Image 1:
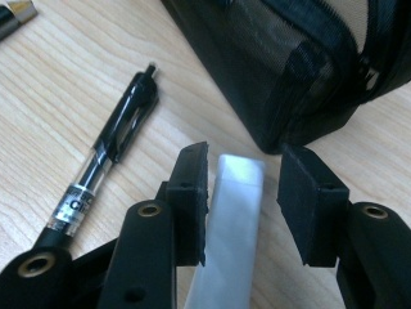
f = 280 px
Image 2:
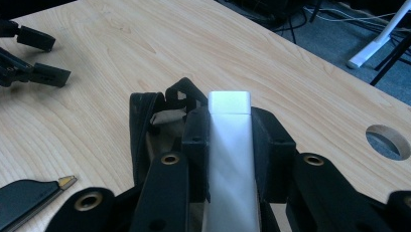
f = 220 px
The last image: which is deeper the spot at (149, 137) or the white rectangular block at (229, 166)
spot at (149, 137)

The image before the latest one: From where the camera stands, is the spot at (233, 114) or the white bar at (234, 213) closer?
white bar at (234, 213)

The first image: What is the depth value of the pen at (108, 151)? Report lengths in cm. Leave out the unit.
12.9

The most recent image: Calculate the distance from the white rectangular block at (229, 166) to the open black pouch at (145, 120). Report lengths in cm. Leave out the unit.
10.6

